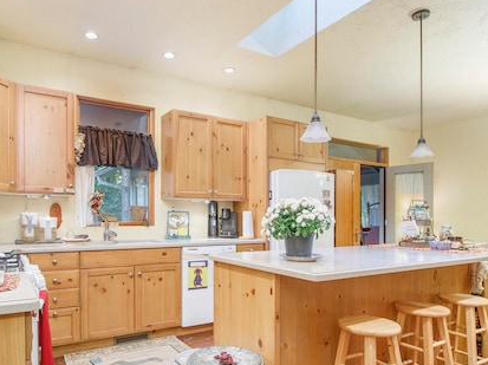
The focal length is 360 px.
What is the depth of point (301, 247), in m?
2.109
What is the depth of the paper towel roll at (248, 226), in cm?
432.4
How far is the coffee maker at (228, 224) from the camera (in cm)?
447.7
